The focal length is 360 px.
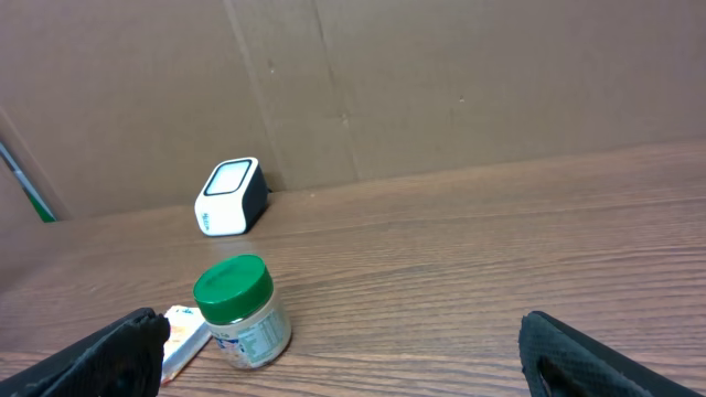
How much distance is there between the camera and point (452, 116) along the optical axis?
1.884 feet

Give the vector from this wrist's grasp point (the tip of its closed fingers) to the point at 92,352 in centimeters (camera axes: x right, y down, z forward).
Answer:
(-4.9, -0.5, -2.7)

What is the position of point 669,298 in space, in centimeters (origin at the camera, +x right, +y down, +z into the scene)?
(26.2, 8.3, 29.1)

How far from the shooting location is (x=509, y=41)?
0.509 m

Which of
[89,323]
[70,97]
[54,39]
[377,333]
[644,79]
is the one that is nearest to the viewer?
[377,333]

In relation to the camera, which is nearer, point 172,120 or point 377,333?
point 377,333

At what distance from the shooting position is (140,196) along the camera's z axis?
2.645ft

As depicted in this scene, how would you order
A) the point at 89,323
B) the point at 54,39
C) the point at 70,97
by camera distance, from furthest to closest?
1. the point at 70,97
2. the point at 54,39
3. the point at 89,323

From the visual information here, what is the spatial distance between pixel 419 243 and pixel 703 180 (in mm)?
343

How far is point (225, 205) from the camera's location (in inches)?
22.01

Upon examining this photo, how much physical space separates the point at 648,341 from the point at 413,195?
337 mm

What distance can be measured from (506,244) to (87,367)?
0.403 metres

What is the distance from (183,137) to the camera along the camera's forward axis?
0.704 m

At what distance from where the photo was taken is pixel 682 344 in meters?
0.255

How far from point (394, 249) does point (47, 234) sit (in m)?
0.831

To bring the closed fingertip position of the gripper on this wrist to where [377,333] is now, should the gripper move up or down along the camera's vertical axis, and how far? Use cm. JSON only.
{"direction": "down", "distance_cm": 9.1}

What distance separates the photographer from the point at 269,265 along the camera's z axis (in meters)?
0.475

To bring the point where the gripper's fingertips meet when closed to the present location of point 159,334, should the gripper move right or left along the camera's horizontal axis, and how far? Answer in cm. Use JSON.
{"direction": "left", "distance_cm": 4.7}

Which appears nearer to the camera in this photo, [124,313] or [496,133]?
[124,313]

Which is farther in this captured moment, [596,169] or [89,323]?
[596,169]

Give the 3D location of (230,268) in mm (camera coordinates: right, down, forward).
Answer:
(-111, 66, 330)

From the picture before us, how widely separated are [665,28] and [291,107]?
1.786 ft

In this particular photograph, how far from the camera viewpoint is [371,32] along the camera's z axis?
1.778 feet

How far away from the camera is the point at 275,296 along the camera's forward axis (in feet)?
1.063

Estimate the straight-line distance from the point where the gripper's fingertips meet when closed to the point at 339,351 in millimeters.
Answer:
250

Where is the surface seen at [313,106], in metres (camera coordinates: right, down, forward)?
(-0.062, -0.156, 0.616)

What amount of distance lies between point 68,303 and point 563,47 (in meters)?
0.791
